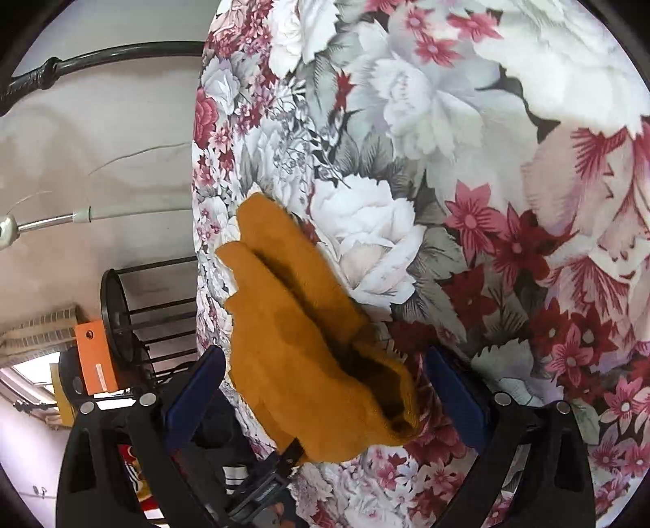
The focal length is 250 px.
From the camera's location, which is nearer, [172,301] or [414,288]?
[414,288]

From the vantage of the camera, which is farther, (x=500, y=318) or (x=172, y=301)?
(x=172, y=301)

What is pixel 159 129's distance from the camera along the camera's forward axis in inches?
18.62

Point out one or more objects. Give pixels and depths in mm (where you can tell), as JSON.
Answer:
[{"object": "sweater", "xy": [293, 325], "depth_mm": 133}, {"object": "black rail", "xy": [102, 57]}, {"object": "orange box", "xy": [96, 358]}, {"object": "black wire rack", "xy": [154, 309]}]

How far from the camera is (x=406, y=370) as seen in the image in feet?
0.325

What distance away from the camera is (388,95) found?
0.074 metres

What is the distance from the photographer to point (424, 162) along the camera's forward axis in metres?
0.074

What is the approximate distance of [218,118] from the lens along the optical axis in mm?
176

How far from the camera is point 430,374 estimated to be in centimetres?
9.0

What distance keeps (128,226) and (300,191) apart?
78.7 cm

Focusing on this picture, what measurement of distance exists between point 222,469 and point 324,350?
559 millimetres

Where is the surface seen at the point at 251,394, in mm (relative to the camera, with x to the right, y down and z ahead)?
(-101, 159, 299)

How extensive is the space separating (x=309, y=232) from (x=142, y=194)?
73.2 cm

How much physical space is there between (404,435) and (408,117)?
129 millimetres

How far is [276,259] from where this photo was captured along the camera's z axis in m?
0.149

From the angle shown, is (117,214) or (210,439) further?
(117,214)

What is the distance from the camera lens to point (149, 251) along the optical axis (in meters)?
0.719

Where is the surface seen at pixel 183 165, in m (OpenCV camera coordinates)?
(-0.421, -0.324, 0.595)
